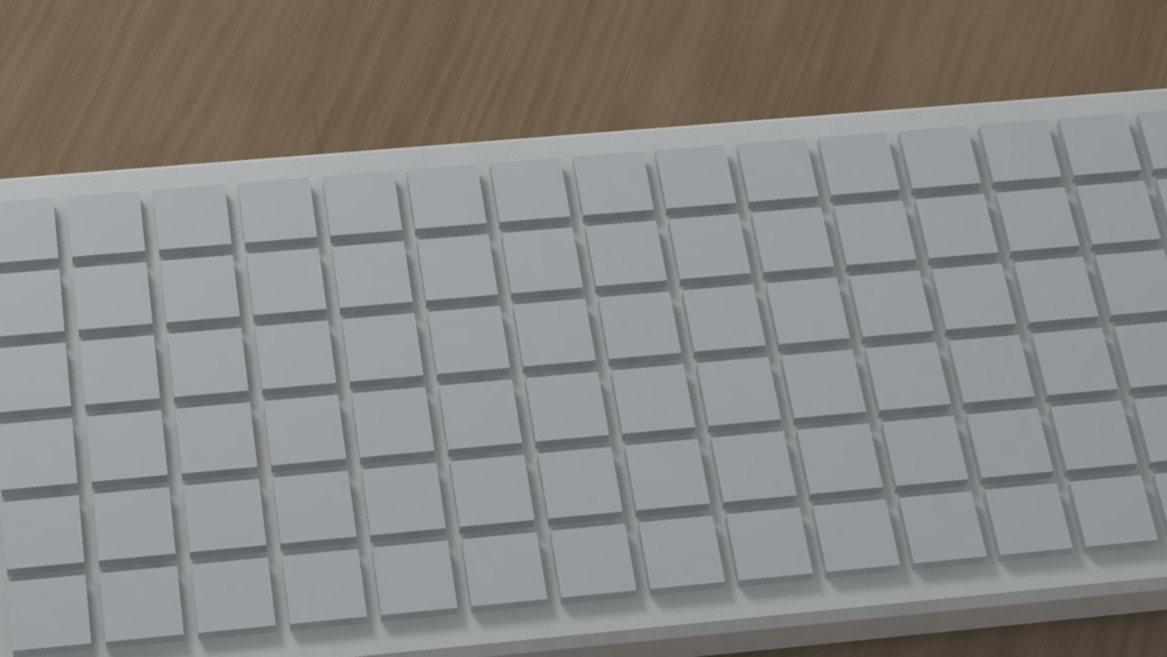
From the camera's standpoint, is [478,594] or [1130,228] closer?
[478,594]

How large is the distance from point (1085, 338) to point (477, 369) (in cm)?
13.6

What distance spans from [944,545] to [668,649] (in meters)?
0.06

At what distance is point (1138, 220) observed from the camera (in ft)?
2.62

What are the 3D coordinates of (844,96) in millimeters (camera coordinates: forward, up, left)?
(831, 55, -62)

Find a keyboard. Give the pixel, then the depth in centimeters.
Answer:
[593, 389], 76.2 centimeters

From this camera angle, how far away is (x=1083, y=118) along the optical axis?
2.662 feet

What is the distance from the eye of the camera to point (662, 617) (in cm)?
73.7

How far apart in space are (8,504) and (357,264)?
0.10m

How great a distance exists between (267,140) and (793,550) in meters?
0.16

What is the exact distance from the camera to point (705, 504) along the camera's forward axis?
0.75 metres

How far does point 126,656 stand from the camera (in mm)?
723

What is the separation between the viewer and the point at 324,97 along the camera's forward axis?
0.82 meters

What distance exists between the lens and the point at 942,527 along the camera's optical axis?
75.1cm

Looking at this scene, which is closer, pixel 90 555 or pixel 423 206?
pixel 90 555

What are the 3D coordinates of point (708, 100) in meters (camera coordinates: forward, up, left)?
(0.827, 0.054, -0.029)

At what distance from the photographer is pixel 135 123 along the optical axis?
810 mm
